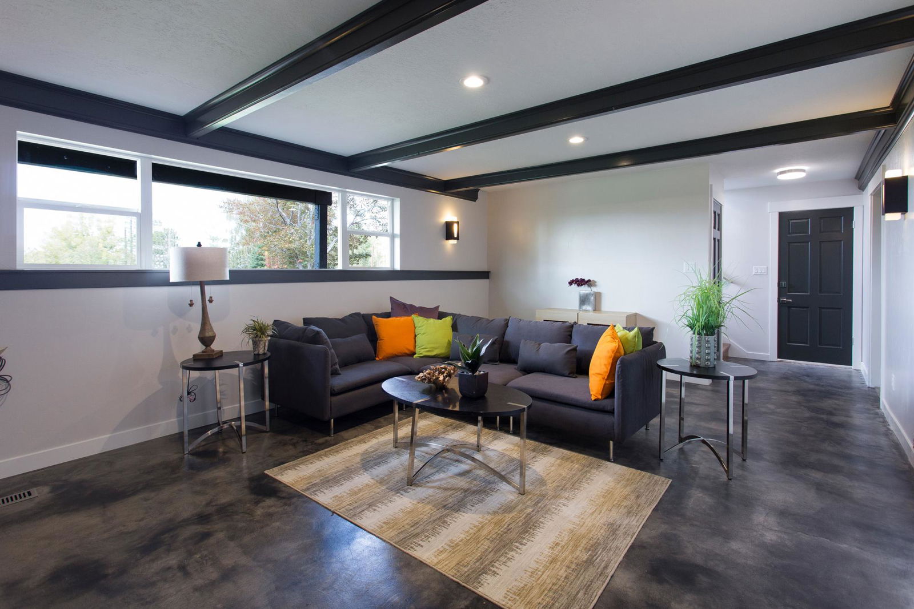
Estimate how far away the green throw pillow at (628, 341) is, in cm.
339.8
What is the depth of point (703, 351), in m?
3.045
